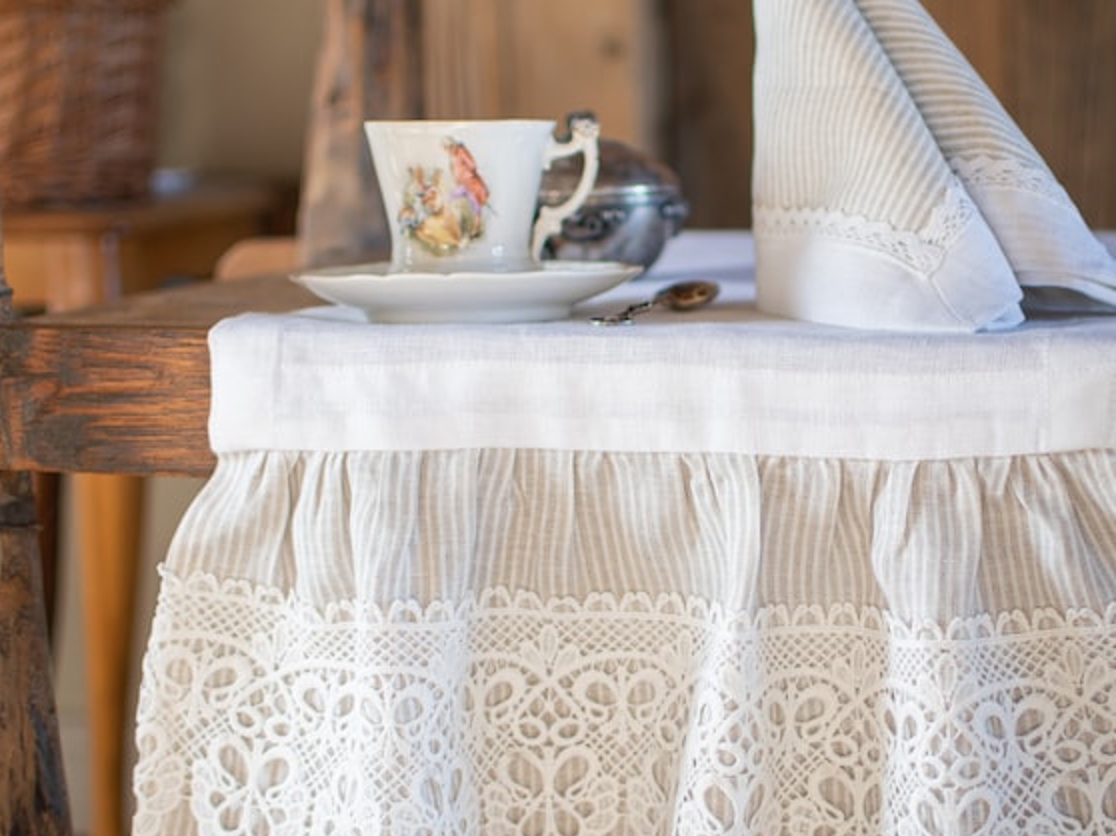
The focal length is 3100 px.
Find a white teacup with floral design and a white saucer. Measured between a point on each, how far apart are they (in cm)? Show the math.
White teacup with floral design: at (475, 191), depth ≈ 127.1 cm
White saucer: at (467, 291), depth ≈ 122.5 cm
Offset across the image ≈ 4.5 cm
Depth offset = 127.1 - 122.5 = 4.6 cm
Straight-line distance = √(offset across the image² + depth offset²) = √(4.5² + 4.6²) = 6.4 cm
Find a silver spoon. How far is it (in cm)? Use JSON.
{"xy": [665, 301], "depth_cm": 131.0}
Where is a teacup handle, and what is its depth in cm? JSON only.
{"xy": [585, 187], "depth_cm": 133.9}
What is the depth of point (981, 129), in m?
1.232
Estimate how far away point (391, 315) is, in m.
1.244
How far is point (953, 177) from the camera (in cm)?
121.1
